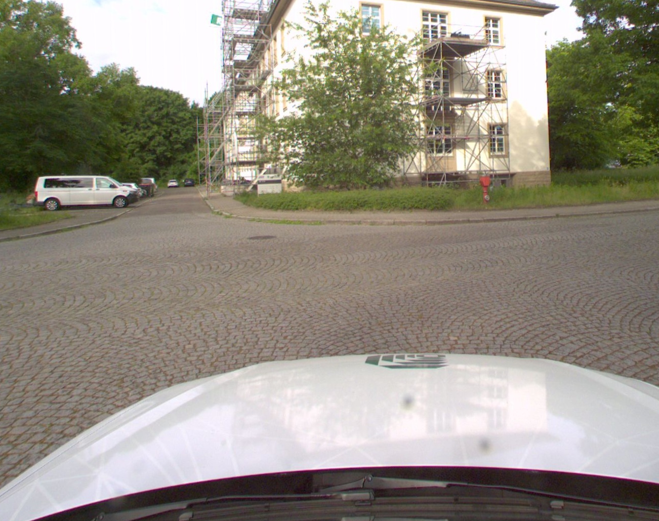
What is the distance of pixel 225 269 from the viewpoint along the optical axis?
8.42m

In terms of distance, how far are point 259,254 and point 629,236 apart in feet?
23.9

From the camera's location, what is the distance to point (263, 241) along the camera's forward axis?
11822mm

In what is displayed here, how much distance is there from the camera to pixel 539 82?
29885mm

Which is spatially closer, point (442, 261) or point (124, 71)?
point (442, 261)

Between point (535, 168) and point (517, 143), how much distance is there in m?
2.21

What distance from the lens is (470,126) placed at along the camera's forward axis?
29.0 metres

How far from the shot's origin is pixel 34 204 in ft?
97.8

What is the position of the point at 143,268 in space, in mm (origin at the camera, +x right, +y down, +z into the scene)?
(-3014, 55, 8892)

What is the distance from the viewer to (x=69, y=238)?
1491 cm

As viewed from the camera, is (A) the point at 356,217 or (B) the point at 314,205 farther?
(B) the point at 314,205

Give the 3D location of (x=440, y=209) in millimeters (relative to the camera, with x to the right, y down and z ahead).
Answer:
(3909, -1719, 16592)

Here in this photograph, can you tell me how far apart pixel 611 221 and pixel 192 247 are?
9.87 meters

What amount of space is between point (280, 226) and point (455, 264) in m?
8.70

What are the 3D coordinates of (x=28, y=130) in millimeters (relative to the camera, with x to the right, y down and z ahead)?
(-26649, -11784, 47104)

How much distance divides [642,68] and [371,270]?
18830 millimetres

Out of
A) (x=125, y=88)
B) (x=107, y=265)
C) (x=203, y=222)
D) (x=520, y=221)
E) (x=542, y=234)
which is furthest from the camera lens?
(x=125, y=88)

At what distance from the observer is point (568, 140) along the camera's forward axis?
4367 centimetres

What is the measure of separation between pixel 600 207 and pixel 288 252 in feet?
37.4

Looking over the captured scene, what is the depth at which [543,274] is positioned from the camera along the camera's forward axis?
6.53m

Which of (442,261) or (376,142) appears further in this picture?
(376,142)

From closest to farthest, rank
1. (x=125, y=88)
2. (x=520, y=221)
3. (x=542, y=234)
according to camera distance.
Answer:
(x=542, y=234) < (x=520, y=221) < (x=125, y=88)

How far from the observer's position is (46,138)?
1808 inches
